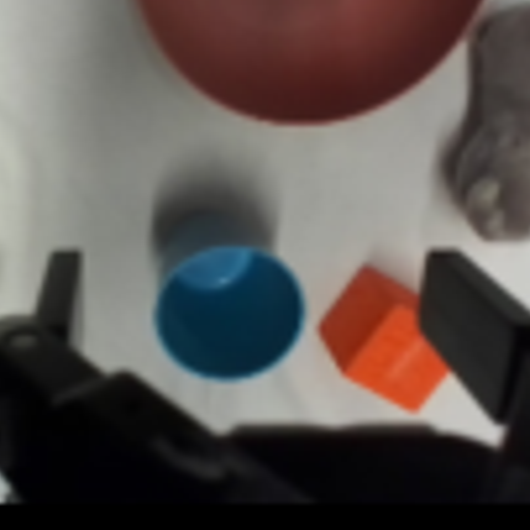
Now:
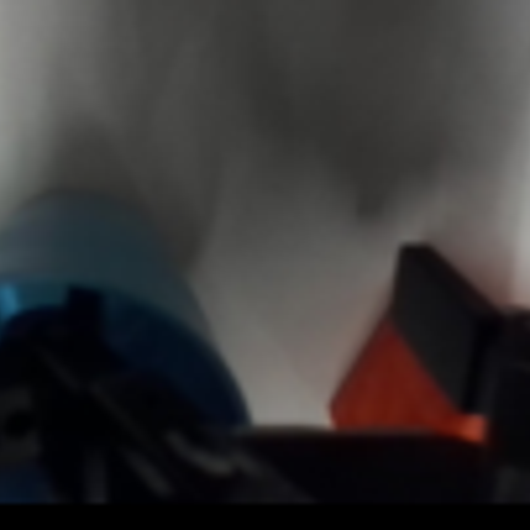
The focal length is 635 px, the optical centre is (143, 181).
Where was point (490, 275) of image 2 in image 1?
[400, 268]
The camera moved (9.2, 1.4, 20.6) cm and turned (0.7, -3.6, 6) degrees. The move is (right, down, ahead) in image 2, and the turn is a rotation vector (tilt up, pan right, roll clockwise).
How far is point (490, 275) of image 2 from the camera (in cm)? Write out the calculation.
In image 1: (400, 268)
Lens distortion: small
Corrected for the turn = (400, 268) rotated by (-0.7, 3.6, -6) degrees = (457, 248)
Disparity in x = 457 − 490 = -33 px
Pixels from centre = 457 − 143 = 314 px
Depth = (focal length × move right − pixels from centre × move ahead) / disparity = (635 × 9.2 − 314 × 20.6) / (-33) = (5842 − 6468.4) / (-33) = -626.4 / (-33) = 19.0 cm
